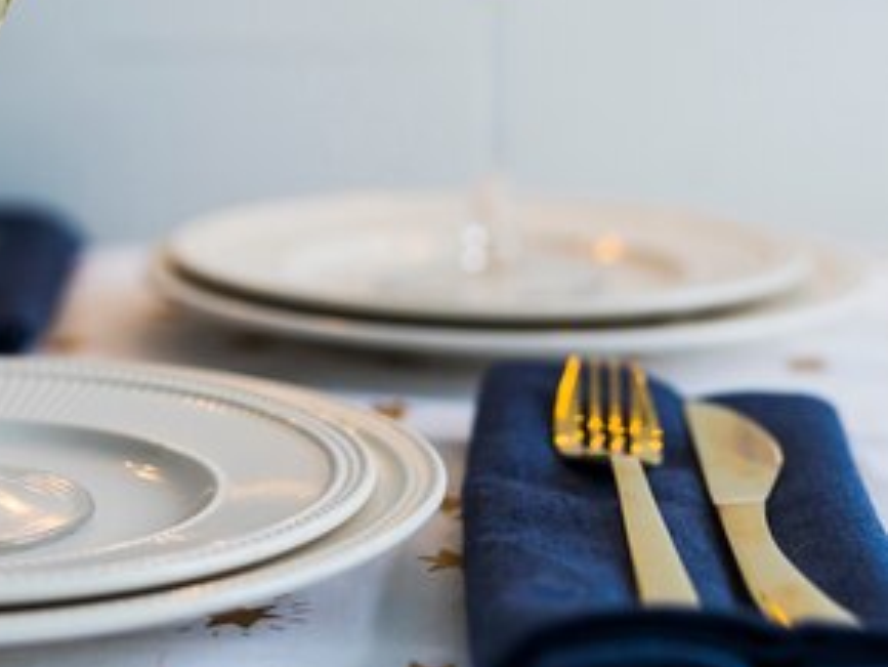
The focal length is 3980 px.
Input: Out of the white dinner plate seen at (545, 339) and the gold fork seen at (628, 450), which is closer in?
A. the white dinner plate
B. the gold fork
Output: B. the gold fork
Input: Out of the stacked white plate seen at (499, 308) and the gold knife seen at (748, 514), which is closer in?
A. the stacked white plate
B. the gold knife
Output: B. the gold knife
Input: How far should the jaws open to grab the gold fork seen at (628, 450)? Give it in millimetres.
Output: 25 millimetres
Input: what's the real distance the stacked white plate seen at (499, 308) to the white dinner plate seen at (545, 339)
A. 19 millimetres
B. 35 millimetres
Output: A. 19 millimetres
